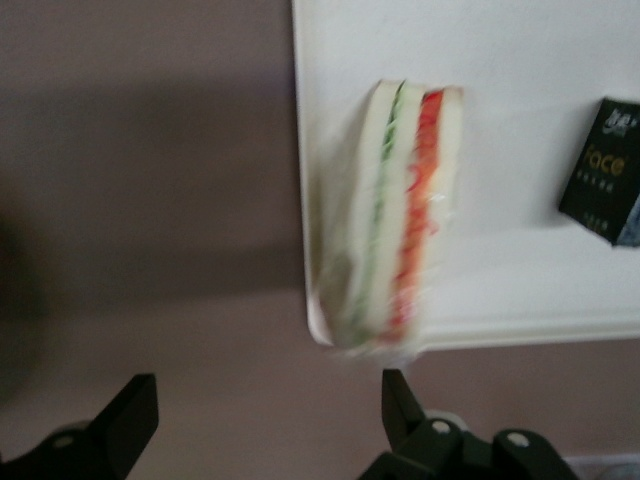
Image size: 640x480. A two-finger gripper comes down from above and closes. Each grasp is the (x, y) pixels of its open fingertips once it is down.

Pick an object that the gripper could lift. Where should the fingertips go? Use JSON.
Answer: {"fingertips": [[325, 201], [450, 238]]}

